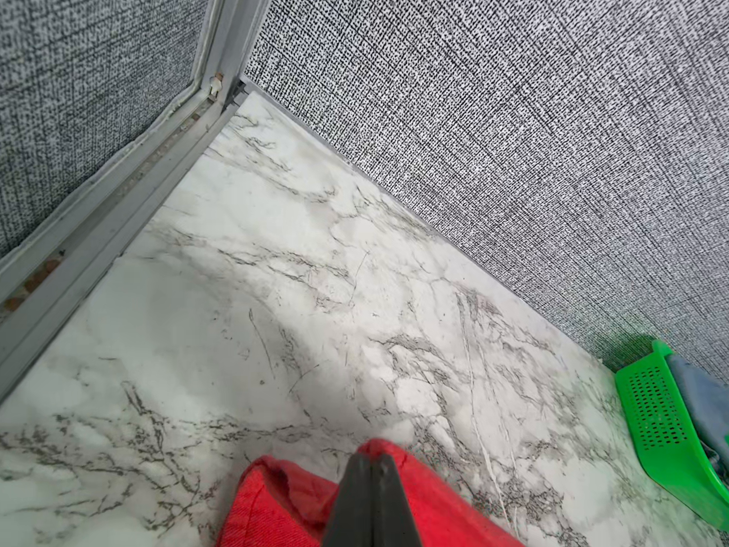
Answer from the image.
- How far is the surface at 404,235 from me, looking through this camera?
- About 434 mm
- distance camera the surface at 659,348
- About 613 mm
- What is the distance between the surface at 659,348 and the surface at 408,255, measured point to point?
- About 558 mm
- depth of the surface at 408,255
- About 418 mm
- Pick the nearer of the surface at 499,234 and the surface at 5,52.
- The surface at 5,52
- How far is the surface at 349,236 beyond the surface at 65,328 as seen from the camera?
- About 189 mm
